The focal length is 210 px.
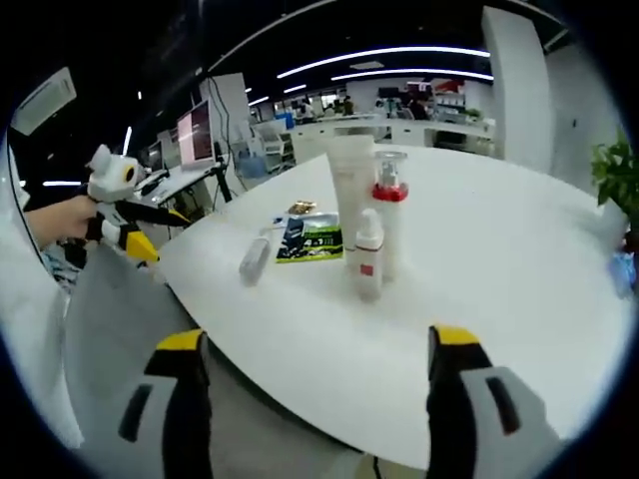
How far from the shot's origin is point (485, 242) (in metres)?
0.286

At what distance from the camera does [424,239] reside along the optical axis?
332 millimetres

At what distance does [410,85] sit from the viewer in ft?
11.113

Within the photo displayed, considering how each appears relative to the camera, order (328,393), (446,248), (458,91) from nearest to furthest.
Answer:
1. (328,393)
2. (446,248)
3. (458,91)

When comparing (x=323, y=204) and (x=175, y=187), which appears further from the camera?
(x=175, y=187)

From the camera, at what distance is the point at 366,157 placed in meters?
0.216

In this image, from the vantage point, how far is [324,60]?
357.1cm

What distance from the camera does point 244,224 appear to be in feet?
1.639

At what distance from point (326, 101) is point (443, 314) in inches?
224.87

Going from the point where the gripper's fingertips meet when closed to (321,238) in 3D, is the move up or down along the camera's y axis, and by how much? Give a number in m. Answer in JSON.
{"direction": "up", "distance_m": 0.056}

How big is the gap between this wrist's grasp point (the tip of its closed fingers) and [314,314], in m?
0.130

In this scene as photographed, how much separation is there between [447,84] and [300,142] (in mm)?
4087

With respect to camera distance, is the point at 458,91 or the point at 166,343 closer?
the point at 166,343

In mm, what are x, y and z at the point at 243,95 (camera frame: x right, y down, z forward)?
(-1693, -3253, 3719)

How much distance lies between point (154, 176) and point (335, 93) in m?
4.959

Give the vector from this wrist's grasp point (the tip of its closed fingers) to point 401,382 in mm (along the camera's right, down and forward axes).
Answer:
(71, 85, 28)

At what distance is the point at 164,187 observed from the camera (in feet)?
1.999

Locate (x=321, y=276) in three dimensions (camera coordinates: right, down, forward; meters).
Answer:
(0.006, 0.057, 0.305)

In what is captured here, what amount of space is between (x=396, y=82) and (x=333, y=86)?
5.313 ft

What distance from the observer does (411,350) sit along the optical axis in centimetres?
18.2

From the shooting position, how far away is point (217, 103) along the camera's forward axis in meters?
3.336

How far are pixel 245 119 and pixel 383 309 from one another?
15.121 feet

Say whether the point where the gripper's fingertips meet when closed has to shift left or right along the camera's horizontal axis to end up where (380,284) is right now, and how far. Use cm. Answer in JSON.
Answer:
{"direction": "right", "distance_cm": 6.7}

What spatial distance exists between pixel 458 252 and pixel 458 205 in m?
0.186

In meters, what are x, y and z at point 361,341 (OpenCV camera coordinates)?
(0.048, 0.114, 0.206)

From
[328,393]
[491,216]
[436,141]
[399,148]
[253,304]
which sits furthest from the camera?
[436,141]

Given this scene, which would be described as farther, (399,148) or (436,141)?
(436,141)
